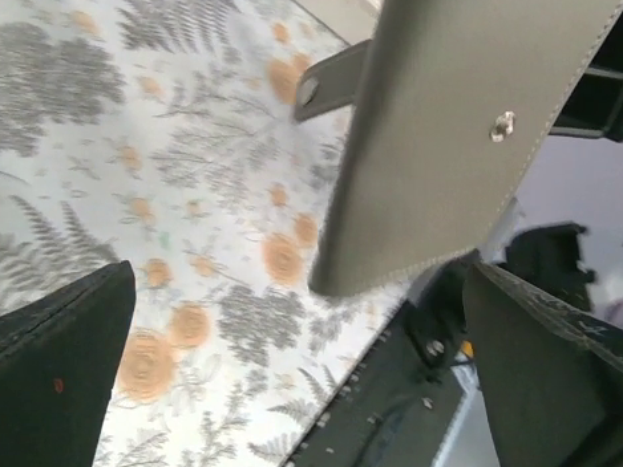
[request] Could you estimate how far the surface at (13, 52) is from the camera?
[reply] About 32.8cm.
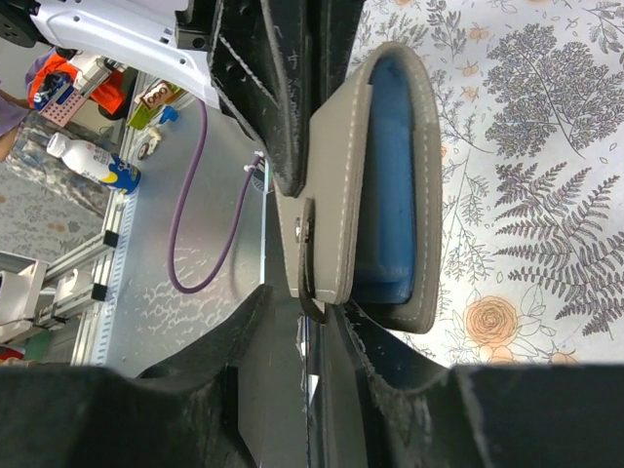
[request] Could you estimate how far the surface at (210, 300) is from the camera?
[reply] About 54.7cm.
